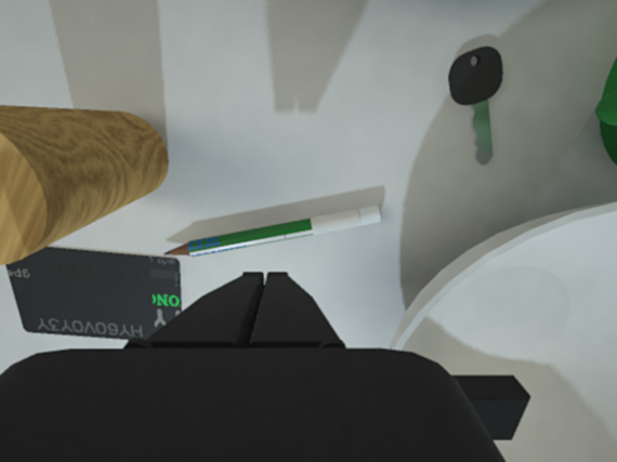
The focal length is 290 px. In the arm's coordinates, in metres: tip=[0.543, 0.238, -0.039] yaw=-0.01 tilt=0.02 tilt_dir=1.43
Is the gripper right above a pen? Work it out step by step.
Pen: pixel (279, 232)
Where the gripper would land: (272, 242)
Error right in the image ≈ 0.004 m
Error up in the image ≈ 0.006 m
Image right, in the arm's axes = (cos(yaw), sin(yaw)) = (cos(-0.01), sin(-0.01)) = (1.000, -0.010)
Image up, in the arm's axes = (-sin(yaw), cos(yaw)) = (0.010, 1.000)
Move = error right × image right + error up × image up = 0.004 × (1.000, -0.010) + 0.006 × (0.010, 1.000) = (0.004, 0.006) m
Goal = tip + move = (0.543, 0.238) + (0.004, 0.006) = (0.547, 0.244) m
Distance to move = √(0.004² + 0.006²) = 0.007 m
Lined up (within 0.02 m)? 0.007 < 0.02, so yes
